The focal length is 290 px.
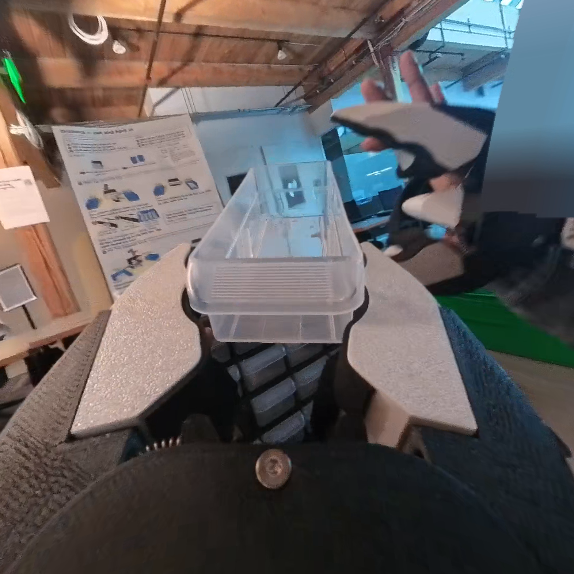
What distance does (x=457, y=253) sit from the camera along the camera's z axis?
0.192m

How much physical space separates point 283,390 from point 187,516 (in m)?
0.325

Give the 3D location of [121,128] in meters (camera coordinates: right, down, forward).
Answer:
(-0.367, -0.353, 0.613)

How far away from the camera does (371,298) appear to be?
0.306ft

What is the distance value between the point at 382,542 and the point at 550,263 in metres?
0.238

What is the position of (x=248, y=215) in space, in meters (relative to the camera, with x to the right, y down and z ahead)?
(-0.023, -0.042, 0.167)

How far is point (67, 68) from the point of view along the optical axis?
3.168 m

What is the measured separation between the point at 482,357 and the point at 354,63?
5.840 m

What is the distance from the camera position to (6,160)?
2.054m

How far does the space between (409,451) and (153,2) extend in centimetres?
386.4

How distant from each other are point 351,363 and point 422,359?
18 mm

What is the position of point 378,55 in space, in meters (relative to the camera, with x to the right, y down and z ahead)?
(1.366, -3.473, 4.188)

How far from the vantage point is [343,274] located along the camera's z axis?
0.085 metres

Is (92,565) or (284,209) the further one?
(284,209)

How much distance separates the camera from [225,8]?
2.865m

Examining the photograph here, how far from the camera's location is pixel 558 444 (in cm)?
32.1

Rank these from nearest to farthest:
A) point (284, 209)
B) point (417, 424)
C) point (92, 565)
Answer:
point (92, 565) → point (417, 424) → point (284, 209)

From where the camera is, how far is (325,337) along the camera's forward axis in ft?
0.326

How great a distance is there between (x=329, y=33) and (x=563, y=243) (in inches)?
188.48

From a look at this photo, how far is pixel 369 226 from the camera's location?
2515 mm

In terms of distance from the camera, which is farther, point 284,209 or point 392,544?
point 284,209

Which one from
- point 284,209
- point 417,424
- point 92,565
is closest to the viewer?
point 92,565
